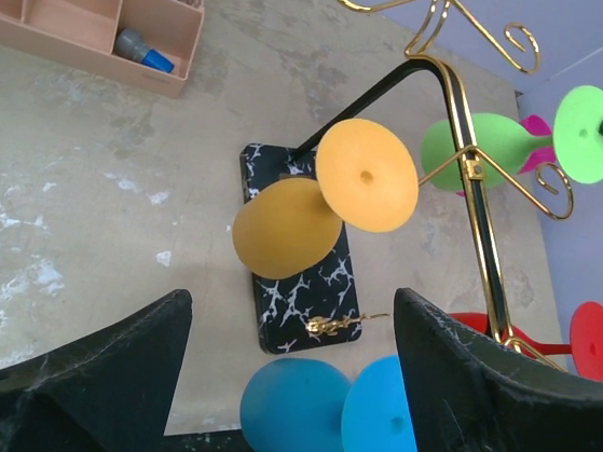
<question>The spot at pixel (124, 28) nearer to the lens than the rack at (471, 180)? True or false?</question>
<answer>False</answer>
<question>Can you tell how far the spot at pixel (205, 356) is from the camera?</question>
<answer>0.459 m</answer>
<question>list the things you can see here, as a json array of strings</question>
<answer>["yellow goblet", "green goblet", "blue goblet", "red goblet", "pink goblet", "black and gold glass rack", "pink divided tray", "small item with a blue end", "black gripper fingers"]</answer>
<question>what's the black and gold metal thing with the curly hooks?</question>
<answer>it's a stand for hanging stemmed glasses upside down.</answer>
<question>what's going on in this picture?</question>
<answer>a gripper is held over a black and gold rack with colourful goblets hanging upside down, with a pink compartment tray off to the side.</answer>
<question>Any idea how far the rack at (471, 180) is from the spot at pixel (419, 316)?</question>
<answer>0.233 m</answer>
